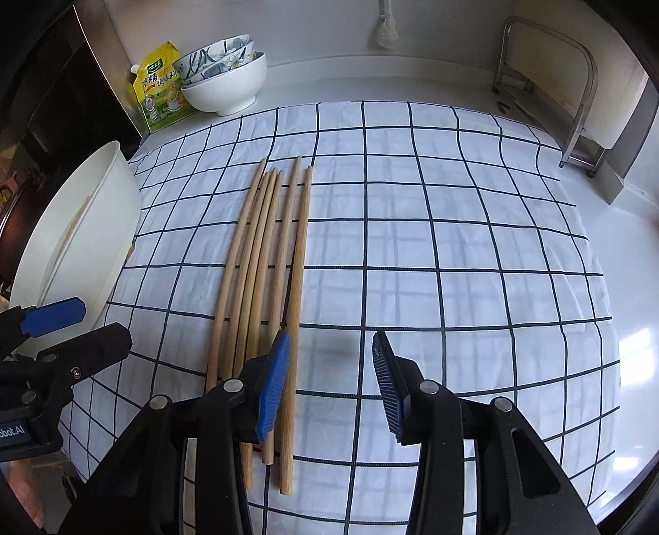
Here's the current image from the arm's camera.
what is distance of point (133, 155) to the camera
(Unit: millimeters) Approximately 329mm.
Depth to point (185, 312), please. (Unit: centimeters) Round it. That's 16cm.
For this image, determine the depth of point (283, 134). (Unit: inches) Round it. Looks like 9in.
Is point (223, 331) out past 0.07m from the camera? Yes
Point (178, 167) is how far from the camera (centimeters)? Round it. It's 25cm away.
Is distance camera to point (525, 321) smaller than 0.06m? No
